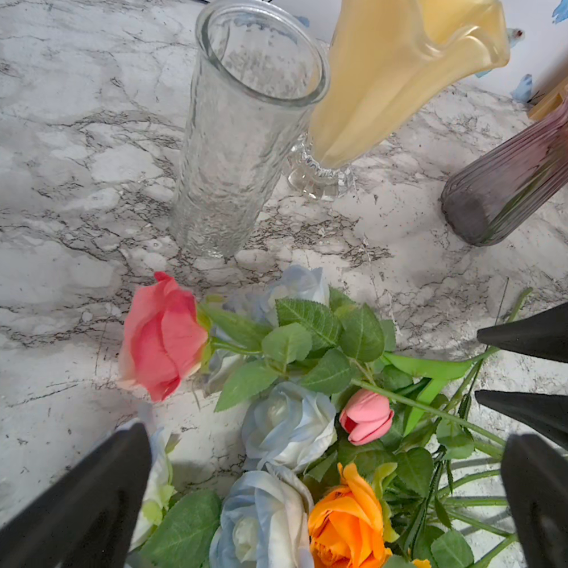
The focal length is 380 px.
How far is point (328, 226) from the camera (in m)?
0.43
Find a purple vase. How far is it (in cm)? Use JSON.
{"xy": [496, 192], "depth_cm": 43.1}
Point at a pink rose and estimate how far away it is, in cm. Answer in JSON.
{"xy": [162, 330], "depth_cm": 21.9}
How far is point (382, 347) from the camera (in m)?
0.27
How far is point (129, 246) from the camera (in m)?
0.33
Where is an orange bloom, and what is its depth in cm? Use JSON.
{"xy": [347, 514], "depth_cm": 23.3}
